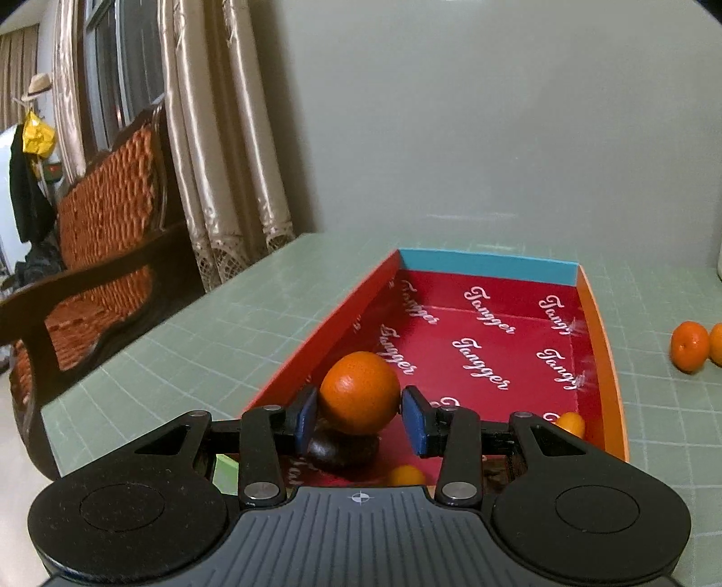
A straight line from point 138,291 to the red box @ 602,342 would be 92.9 centimetres long.
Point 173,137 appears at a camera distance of 51.1 centimetres.
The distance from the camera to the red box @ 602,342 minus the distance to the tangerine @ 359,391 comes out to 2.4 centimetres.
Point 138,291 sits 74.3 centimetres from the camera.
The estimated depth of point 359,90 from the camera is 48.7 centimetres.
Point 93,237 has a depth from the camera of 93.4 centimetres.
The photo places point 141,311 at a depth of 64.8 centimetres.
